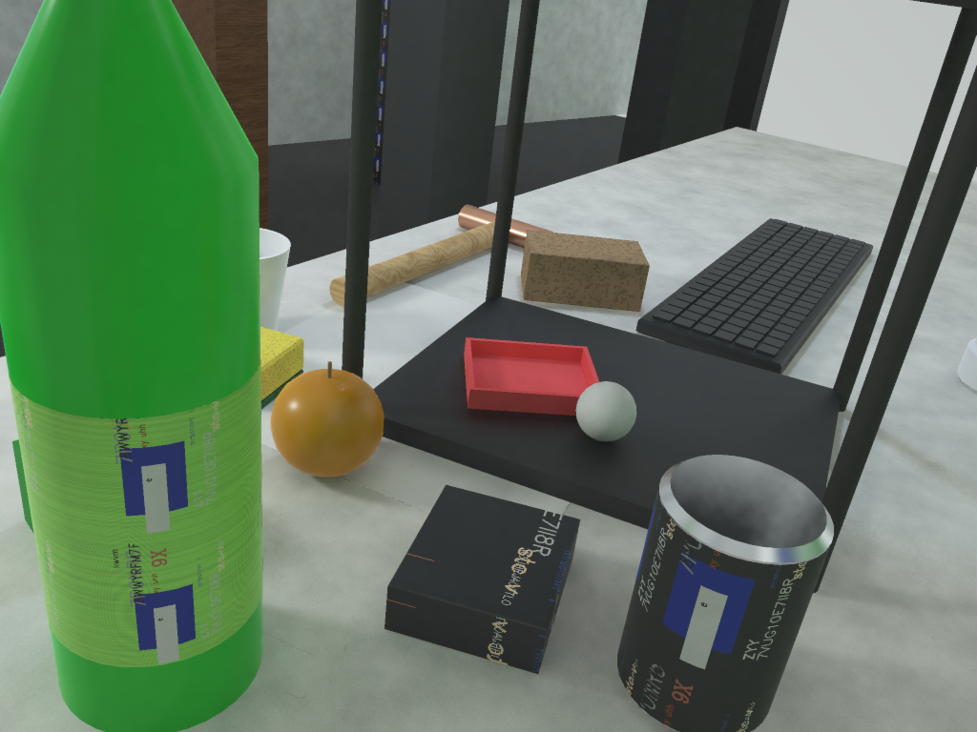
**Which is further off, the point at (546, 574) or the ball at (606, 411)?**
ball at (606, 411)

**What depth does the camera see the tray at (526, 376) at? I need it in mm. Digits only.**
646

**Which is closest to the camera between the box at (583, 271) and the point at (863, 289)?**
box at (583, 271)

**depth of the hammer at (437, 253)
I need it in mm. Digits only.**
844

**Quick check: how far is the ball at (606, 411) from the hammer at (437, 253)? I need it in mm. Digits only.**
342

**How far does the point at (253, 313) lie from the point of view of this shot? I need it in mm. Digits only.**
316

**Of the point at (492, 16) and the point at (180, 430), which is a longer way from the camera?**
point at (492, 16)

